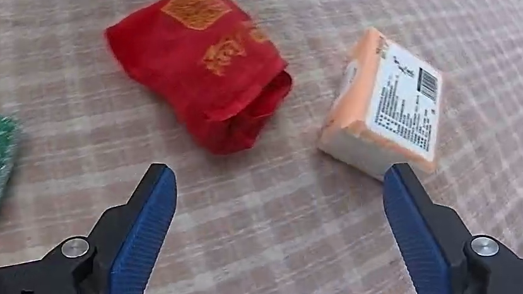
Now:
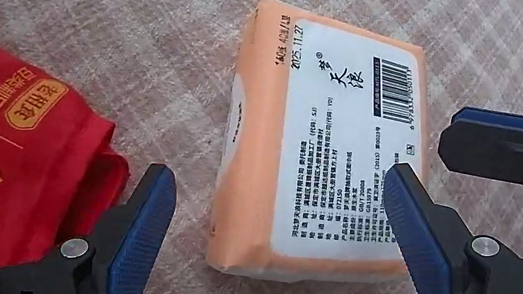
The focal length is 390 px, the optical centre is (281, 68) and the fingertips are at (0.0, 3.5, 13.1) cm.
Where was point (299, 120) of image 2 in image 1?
[383, 79]
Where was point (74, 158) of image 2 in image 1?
[272, 67]
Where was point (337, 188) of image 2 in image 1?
[397, 112]
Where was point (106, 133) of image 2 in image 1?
[284, 66]
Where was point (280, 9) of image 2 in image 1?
[379, 34]
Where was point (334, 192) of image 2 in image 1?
[395, 113]
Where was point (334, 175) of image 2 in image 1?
[396, 106]
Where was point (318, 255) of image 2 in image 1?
[385, 137]
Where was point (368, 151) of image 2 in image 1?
[412, 103]
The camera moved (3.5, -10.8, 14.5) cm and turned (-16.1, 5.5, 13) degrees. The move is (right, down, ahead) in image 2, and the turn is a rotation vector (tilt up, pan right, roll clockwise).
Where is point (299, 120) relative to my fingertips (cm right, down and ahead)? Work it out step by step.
Same point in image 1: (383, 79)
Lens distortion: small
Without the rotation = (383, 79) rotated by (16.1, -5.5, -13) degrees = (334, -51)
Parallax in y = -51 − 120 = -171 px
Pixels from centre = -51 − 68 = -119 px
Depth = (focal length × move down − pixels from centre × move ahead) / parallax = (390 × (-10.8) − (-119) × 14.5) / (-171) = (-4212 − (-1725.5)) / (-171) = -2486.5 / (-171) = 14.5 cm
Right of the camera = (x − centre x) × depth / focal length = (299 − 281) × 14.5 / 390 = 0.7 cm
Down from the camera = (y − centre y) × depth / focal length = (120 − 68) × 14.5 / 390 = 1.9 cm
Offset = (right, down, depth) − fingertips = (0.7, 1.9, 14.5) − (0.0, 3.5, 13.1) = (0.7, -1.6, 1.4) cm
Between the fingers? no
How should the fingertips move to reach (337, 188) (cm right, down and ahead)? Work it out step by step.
Same point in image 1: (397, 112)
Lens distortion: small
Without the rotation = (397, 112) rotated by (16.1, -5.5, -13) degrees = (353, -20)
Parallax in y = -20 − 188 = -208 px
Pixels from centre = -20 − 68 = -88 px
Depth = (focal length × move down − pixels from centre × move ahead) / parallax = (390 × (-10.8) − (-88) × 14.5) / (-208) = (-4212 − (-1276)) / (-208) = -2936 / (-208) = 14.1 cm
Right of the camera ≈ 2.1 cm
Down from the camera ≈ 4.5 cm
Offset = (right, down, depth) − fingertips = (2.1, 4.5, 14.1) − (0.0, 3.5, 13.1) = (2.1, 1.0, 1.0) cm
Between the fingers? maybe
